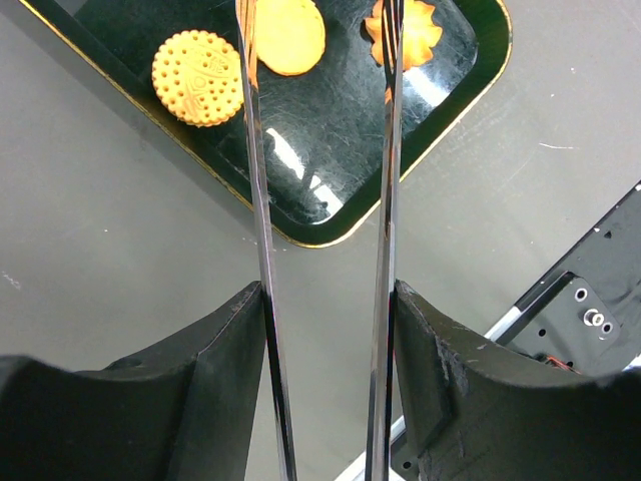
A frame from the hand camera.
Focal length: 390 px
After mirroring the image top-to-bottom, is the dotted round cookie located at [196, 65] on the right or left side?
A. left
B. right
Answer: A
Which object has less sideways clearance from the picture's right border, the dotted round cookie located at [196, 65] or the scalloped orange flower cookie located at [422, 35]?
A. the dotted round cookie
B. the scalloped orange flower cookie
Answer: B
